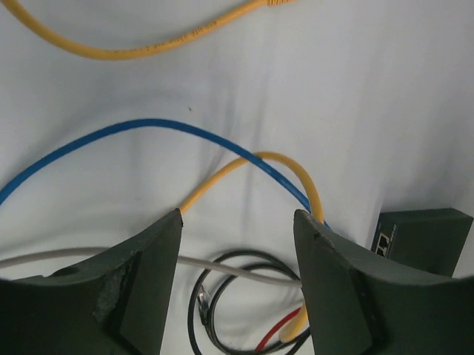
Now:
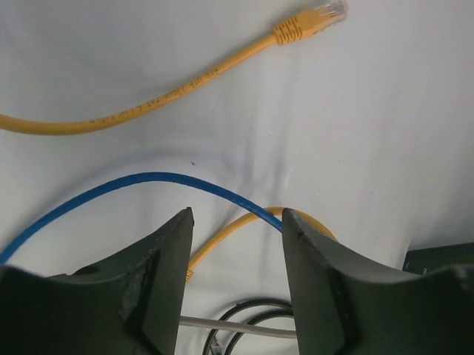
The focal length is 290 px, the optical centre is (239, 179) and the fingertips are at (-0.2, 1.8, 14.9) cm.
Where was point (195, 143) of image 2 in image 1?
[192, 90]
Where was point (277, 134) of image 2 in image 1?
[265, 87]
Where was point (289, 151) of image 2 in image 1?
[274, 104]
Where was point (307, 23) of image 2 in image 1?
out of view
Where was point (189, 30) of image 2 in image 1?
out of view
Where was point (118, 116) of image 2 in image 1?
[128, 52]
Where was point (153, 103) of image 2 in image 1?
[159, 45]
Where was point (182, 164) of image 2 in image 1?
[179, 109]
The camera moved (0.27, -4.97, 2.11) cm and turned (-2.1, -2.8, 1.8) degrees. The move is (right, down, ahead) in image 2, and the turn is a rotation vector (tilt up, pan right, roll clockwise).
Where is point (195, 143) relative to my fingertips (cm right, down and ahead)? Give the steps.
In image 1: (192, 90)
Lens distortion: small
Corrected for the turn = (192, 90) rotated by (2.1, 2.8, -1.8) degrees = (203, 80)
Shift in y = 80 − 143 = -63 px
Pixels from centre = 80 − 179 = -99 px
Depth = (focal length × move down − pixels from centre × move ahead) / shift = (290 × (-4.97) − (-99) × 2.11) / (-63) = (-1441.3 − (-208.89)) / (-63) = -1232.41 / (-63) = 19.6 cm
Right of the camera = (x − centre x) × depth / focal length = (195 − 239) × 19.6 / 290 = -3.0 cm
Down from the camera = (y − centre y) × depth / focal length = (143 − 179) × 19.6 / 290 = -2.4 cm
From the fingertips = (right, down, depth) − fingertips = (-3.0, -2.4, 19.6) − (-0.2, 1.8, 14.9) = (-2.8, -4.2, 4.7) cm
Between the fingers? no
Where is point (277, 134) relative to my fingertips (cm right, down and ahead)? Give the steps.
In image 1: (265, 87)
Lens distortion: small
Corrected for the turn = (265, 87) rotated by (2.1, 2.8, -1.8) degrees = (277, 74)
Shift in y = 74 − 134 = -60 px
Pixels from centre = 74 − 179 = -105 px
Depth = (focal length × move down − pixels from centre × move ahead) / shift = (290 × (-4.97) − (-105) × 2.11) / (-60) = (-1441.3 − (-221.55)) / (-60) = -1219.75 / (-60) = 20.3 cm
Right of the camera = (x − centre x) × depth / focal length = (277 − 239) × 20.3 / 290 = 2.7 cm
Down from the camera = (y − centre y) × depth / focal length = (134 − 179) × 20.3 / 290 = -3.1 cm
From the fingertips = (right, down, depth) − fingertips = (2.7, -3.1, 20.3) − (-0.2, 1.8, 14.9) = (2.9, -4.9, 5.4) cm
Between the fingers? no
